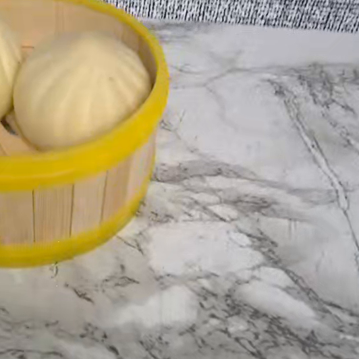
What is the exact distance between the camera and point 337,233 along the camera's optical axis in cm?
27.4

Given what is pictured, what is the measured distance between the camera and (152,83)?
0.23m

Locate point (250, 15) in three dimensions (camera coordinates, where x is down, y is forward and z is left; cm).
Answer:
(-14.8, 46.9, -6.1)

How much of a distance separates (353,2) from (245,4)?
94 mm

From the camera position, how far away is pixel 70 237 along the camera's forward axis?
0.692 feet

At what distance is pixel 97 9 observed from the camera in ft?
0.90

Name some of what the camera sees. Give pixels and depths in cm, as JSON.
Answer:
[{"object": "yellow-banded steamer", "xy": [16, 205], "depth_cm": 18.2}]

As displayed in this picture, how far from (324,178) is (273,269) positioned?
81mm

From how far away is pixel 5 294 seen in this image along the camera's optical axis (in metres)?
0.20

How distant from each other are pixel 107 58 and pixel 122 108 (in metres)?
0.03

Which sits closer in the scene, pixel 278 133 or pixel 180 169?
pixel 180 169

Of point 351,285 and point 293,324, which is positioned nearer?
point 293,324

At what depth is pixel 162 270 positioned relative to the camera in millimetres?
230

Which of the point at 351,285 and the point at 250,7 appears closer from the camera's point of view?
the point at 351,285

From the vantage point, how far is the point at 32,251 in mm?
204

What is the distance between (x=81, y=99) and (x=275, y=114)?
17.1 centimetres

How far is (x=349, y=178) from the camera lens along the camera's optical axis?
12.14 inches

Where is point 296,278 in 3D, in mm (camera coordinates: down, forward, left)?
(46, 246, -53)
